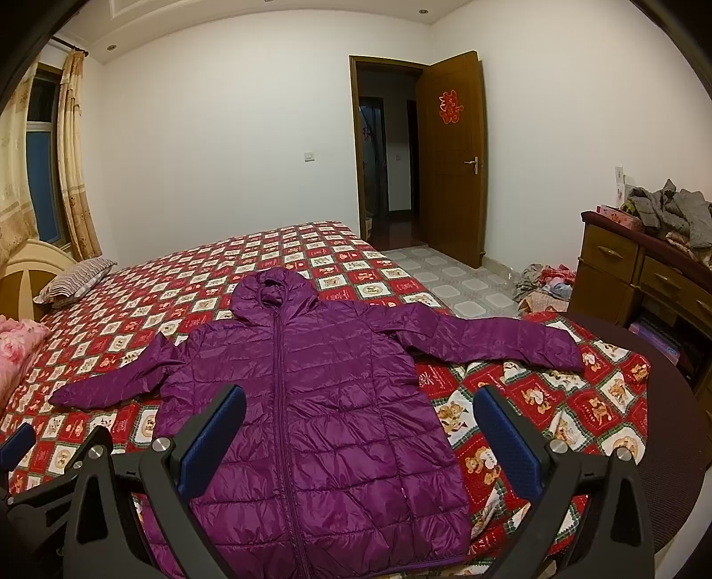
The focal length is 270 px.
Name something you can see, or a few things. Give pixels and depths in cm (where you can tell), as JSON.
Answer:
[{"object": "floor", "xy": [475, 288], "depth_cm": 207.1}, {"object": "wooden dresser", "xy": [641, 276]}, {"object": "door", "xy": [450, 156]}]

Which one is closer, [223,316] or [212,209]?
[223,316]

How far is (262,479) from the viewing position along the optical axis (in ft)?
0.89

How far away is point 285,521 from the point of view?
0.748 ft

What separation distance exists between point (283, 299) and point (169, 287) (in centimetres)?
57.0

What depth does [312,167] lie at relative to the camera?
219.3 cm

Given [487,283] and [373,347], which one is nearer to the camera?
[373,347]

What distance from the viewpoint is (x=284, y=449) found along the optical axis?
0.32m

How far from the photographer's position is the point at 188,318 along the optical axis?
0.66m

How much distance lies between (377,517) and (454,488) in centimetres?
9.9

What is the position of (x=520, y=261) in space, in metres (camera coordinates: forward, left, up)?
(2.011, -1.351, 0.392)

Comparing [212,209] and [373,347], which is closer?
[373,347]

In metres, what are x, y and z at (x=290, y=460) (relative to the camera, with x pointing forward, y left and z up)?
(0.301, 0.089, -0.193)

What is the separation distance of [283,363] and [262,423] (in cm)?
13.9

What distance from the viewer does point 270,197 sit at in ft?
7.02

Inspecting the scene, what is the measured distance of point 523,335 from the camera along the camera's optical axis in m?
0.48

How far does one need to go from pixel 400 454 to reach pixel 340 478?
8.1 cm

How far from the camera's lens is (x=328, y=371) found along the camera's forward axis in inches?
17.80
